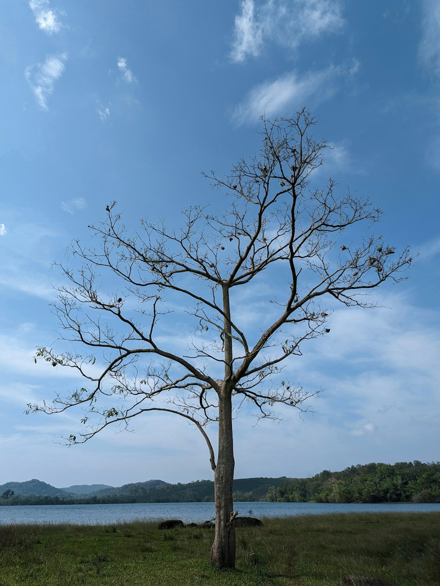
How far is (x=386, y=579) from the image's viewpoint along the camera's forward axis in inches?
340

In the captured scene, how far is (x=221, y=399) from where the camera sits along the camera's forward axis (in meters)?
10.9

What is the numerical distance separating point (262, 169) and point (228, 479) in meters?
8.44

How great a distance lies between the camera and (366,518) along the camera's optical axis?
24688 millimetres

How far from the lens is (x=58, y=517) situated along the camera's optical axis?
41469 mm

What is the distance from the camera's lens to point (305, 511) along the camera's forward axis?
152ft

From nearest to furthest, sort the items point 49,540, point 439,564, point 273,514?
point 439,564, point 49,540, point 273,514

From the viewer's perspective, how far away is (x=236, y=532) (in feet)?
59.4

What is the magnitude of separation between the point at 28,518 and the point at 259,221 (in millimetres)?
46169

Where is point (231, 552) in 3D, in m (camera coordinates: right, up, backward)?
(0.28, -6.50, -9.64)

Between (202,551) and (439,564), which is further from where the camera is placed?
(202,551)

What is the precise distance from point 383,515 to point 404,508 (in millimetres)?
27231

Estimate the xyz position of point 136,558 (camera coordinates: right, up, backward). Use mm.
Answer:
(-2418, -7655, -11109)

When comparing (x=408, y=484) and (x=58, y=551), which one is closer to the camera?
(x=58, y=551)

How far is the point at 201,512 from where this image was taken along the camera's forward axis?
167 feet

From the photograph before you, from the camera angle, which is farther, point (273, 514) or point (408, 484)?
point (408, 484)

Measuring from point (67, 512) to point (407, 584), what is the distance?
205 ft

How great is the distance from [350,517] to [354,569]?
18183mm

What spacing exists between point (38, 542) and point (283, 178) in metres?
14.8

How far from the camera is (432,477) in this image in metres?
73.1

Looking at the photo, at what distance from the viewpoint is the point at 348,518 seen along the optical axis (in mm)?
25312

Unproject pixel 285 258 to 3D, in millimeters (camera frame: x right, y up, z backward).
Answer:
(2042, 1065, -11953)

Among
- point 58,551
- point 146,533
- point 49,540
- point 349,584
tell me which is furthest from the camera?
point 146,533
